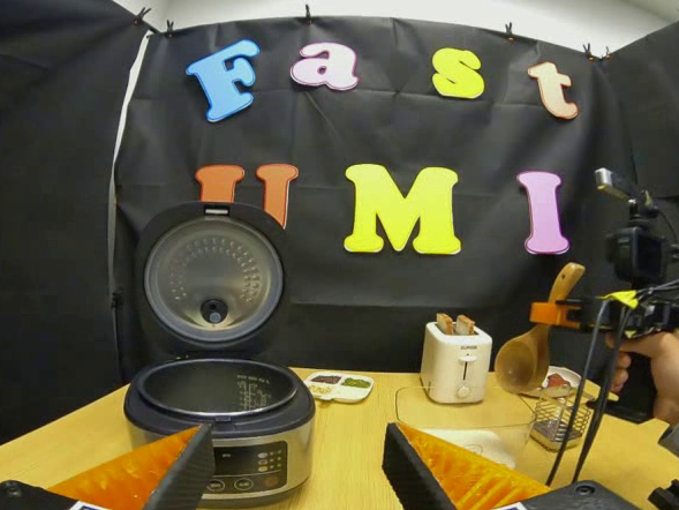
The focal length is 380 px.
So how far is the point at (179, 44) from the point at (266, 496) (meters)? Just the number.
1.474
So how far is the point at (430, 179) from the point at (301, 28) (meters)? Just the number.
0.751
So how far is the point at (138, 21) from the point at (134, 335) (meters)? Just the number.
1.272
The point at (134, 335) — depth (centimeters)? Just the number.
97.3
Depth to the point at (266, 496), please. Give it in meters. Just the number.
0.316
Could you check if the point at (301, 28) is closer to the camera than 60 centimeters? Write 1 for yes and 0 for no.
0
